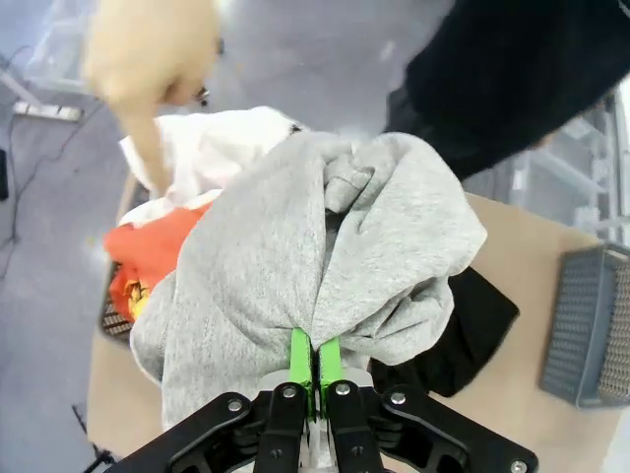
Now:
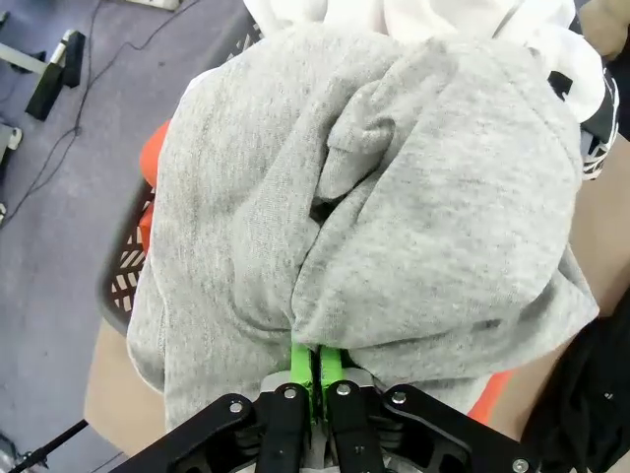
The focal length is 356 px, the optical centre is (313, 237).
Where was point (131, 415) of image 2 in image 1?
[120, 423]
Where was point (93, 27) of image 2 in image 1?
[11, 142]
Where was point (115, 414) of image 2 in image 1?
[110, 426]
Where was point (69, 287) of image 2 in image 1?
[36, 380]
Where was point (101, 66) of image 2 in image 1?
[25, 178]
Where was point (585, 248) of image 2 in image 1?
hidden
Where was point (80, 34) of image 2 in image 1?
[1, 151]
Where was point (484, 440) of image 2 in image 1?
on the gripper
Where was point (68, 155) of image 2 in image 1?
[11, 263]
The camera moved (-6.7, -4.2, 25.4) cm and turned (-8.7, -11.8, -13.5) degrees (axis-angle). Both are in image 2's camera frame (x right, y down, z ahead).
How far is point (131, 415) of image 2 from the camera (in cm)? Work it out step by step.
In image 1: (120, 423)
Lens distortion: too large to triangulate
Depth by eye ≈ 34.1 cm
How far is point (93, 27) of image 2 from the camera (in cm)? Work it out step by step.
In image 1: (11, 142)
Lens distortion: too large to triangulate
Depth by eye ≈ 125.4 cm
